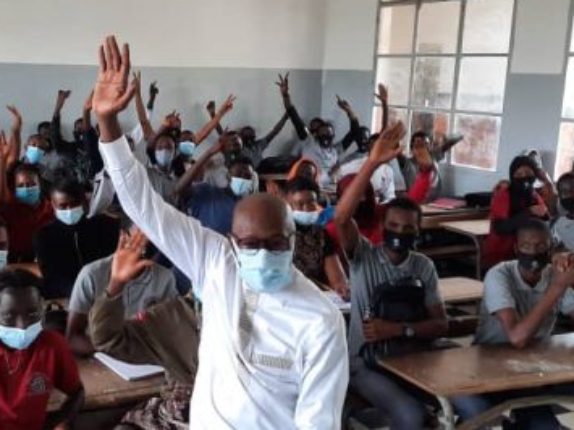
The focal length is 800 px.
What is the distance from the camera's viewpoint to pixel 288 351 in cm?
201

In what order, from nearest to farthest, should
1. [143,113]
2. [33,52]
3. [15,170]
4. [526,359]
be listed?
[526,359] → [15,170] → [143,113] → [33,52]

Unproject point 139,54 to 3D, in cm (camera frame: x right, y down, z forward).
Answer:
(-163, -178, 876)

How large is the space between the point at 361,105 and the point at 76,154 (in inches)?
133

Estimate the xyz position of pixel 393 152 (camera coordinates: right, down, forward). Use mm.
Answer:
(394, -233, 3092)

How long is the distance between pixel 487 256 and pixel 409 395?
2508 mm

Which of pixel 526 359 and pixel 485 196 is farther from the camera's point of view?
pixel 485 196

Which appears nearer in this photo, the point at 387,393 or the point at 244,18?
the point at 387,393

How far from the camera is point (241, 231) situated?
2072mm

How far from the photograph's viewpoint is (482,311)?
3.71 metres

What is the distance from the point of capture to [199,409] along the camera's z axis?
6.89 feet

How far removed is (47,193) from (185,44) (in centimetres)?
407

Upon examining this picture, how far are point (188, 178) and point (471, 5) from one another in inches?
150

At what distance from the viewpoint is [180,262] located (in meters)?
2.21

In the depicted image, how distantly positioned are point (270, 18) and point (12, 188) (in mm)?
5332

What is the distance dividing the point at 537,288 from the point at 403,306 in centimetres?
57

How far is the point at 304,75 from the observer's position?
991cm

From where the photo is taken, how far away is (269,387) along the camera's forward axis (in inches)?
79.1

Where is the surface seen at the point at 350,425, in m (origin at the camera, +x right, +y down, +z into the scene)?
(0.32, 1.11, 4.25)

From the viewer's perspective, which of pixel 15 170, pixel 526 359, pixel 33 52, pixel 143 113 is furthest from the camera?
pixel 33 52

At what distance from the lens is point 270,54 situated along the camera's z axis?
31.6 ft

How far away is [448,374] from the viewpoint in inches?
121
